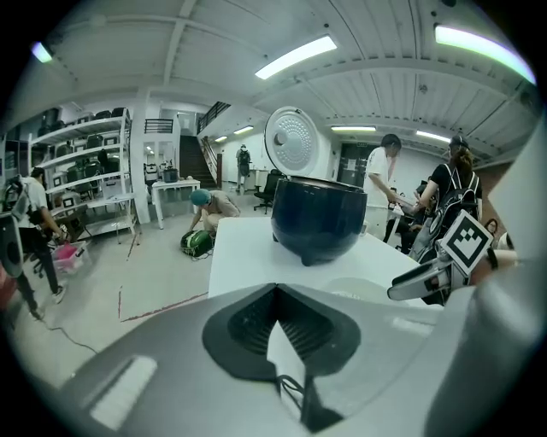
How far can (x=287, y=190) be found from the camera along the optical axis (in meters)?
0.31

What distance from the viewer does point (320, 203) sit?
10.77 inches

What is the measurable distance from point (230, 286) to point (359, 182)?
17.959 ft

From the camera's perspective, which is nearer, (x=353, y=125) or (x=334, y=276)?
(x=334, y=276)

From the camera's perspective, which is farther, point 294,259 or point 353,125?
point 353,125

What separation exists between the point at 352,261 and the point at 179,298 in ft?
4.07

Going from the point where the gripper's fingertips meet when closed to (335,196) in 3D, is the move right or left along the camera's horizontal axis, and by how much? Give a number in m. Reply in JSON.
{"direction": "right", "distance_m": 0.125}

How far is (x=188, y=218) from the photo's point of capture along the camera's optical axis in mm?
2360

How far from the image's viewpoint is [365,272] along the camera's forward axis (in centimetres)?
31.4

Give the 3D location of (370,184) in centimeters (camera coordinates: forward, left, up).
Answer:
(114.4, -99.8, 37.2)

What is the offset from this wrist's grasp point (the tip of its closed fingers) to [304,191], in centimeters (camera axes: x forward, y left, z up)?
(17.2, -5.9, 11.8)

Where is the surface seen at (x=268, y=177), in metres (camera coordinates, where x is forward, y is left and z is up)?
(3.329, 0.153, 1.150)

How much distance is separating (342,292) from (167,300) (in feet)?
4.12

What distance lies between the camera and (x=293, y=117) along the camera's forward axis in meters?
0.40

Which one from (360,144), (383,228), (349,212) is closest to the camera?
(349,212)

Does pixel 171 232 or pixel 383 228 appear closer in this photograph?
pixel 383 228

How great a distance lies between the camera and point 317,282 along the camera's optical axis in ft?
0.91

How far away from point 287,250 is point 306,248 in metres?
0.10

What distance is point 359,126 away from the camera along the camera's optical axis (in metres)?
2.36

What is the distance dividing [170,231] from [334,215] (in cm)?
241.2

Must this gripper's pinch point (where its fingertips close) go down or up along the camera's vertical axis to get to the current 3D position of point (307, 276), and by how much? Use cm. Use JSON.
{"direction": "down", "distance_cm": 8.5}

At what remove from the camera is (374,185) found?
1111 mm

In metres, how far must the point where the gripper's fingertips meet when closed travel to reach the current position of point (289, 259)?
0.26

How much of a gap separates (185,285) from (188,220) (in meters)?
1.71

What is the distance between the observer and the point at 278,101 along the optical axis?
2583 mm

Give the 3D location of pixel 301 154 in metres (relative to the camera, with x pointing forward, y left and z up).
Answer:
(0.477, -0.106, 0.261)

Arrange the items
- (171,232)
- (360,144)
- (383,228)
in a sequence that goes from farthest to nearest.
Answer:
(360,144) → (171,232) → (383,228)
